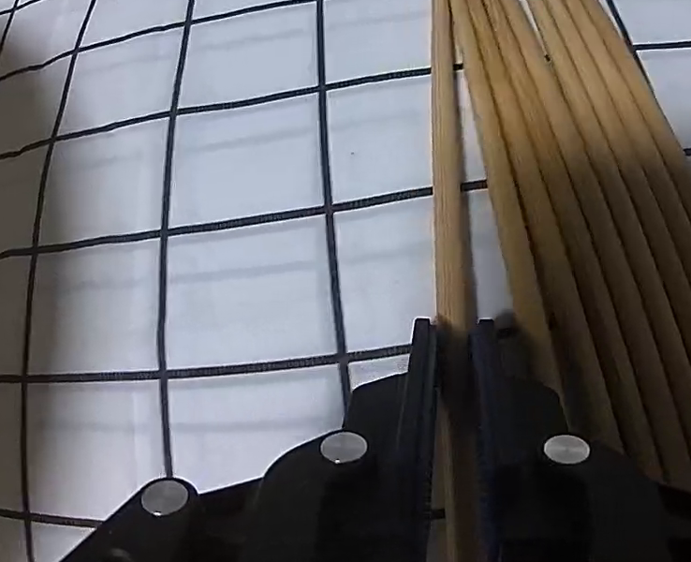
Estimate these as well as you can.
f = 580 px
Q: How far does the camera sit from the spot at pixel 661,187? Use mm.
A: 128 mm
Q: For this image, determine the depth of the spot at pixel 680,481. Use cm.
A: 10.5 cm
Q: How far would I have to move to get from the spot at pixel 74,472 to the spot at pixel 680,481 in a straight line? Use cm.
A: 14.7 cm
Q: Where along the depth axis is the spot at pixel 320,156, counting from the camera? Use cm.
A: 15.3 cm
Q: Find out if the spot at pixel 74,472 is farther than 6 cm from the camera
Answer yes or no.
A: Yes
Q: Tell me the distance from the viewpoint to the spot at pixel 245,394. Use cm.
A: 13.6 cm
